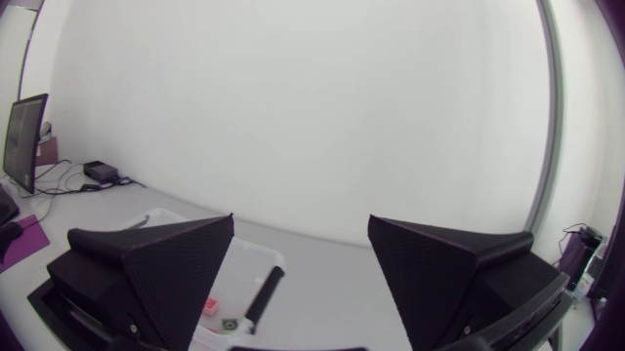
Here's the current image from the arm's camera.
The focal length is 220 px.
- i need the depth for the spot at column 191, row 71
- Approx. 68.8 centimeters
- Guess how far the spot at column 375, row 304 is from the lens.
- Approx. 43.1 centimeters
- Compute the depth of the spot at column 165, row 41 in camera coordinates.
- Approx. 68.1 centimeters
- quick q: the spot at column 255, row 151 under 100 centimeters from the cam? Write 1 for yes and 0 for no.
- 1
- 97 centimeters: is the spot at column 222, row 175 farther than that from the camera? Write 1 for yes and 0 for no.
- 0
